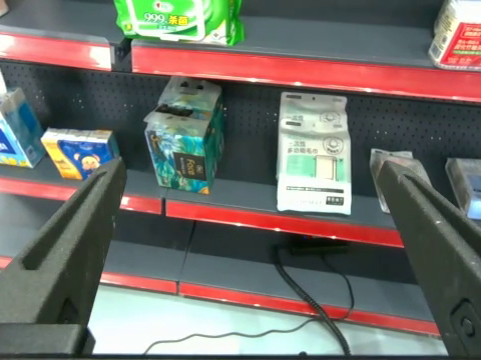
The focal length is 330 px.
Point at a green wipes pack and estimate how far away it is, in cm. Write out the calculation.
Position in the image: (173, 20)
Edge pixels: (117, 22), (239, 22)
Size in pixels = 239 - 117 = 122 px
Physical size: about 19.0 cm
Depth = focal length * physical size / size in pixels = 330 * 19.0 / 122 = 51.4 cm
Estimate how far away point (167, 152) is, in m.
0.724
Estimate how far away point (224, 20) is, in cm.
47.0
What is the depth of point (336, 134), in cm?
80.8
